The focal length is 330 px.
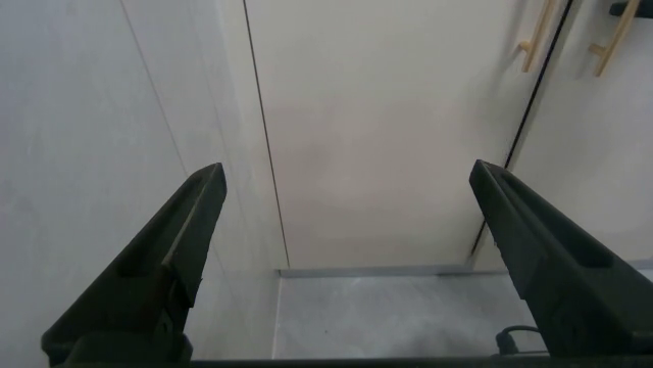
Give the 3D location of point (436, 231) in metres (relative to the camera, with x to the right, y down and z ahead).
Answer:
(0.228, 0.089, 0.676)

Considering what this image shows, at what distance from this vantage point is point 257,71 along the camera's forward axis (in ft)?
1.495

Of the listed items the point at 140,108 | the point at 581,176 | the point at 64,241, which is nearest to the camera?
the point at 64,241

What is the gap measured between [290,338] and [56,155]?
64.7 cm

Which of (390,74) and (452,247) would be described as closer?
(390,74)

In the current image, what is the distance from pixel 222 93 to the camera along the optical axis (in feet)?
1.340

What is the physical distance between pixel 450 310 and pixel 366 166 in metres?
0.431

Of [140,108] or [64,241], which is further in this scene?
[140,108]

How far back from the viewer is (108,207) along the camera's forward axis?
0.619 feet

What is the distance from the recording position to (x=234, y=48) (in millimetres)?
433

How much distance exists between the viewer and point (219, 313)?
378mm

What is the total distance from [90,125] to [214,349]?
27.9 centimetres

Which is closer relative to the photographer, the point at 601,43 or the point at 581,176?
the point at 601,43

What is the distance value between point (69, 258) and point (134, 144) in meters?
0.081

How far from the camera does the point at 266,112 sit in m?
0.497

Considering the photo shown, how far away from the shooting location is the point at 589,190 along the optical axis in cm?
59.7

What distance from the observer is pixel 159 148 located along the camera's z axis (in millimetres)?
244

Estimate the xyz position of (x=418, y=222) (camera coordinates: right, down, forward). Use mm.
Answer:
(187, 68, 657)

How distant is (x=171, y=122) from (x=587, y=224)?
0.772 m

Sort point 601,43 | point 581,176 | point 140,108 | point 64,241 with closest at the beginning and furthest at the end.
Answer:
point 64,241, point 140,108, point 601,43, point 581,176

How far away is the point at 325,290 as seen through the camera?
0.793m

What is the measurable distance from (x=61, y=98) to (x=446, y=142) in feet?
1.651

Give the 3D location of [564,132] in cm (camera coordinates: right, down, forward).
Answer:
(38.1, -8.9, 51.6)
